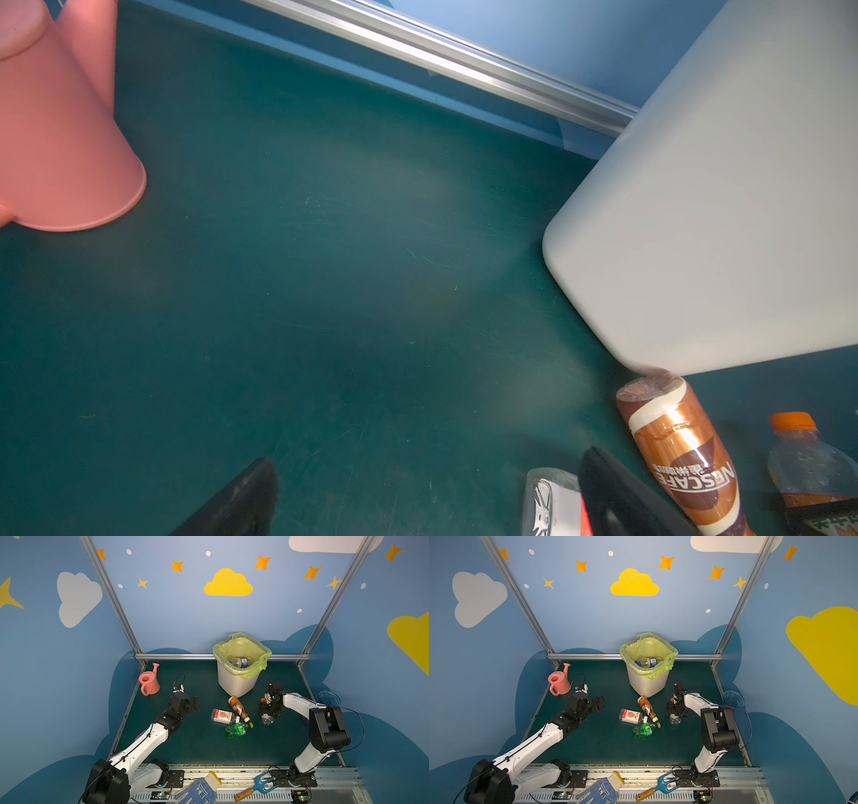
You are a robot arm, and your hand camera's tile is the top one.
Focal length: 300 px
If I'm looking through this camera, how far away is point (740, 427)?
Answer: About 13.1 inches
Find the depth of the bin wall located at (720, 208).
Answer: About 7.6 inches
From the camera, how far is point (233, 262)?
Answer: About 9.8 inches
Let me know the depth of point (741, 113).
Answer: About 6.8 inches
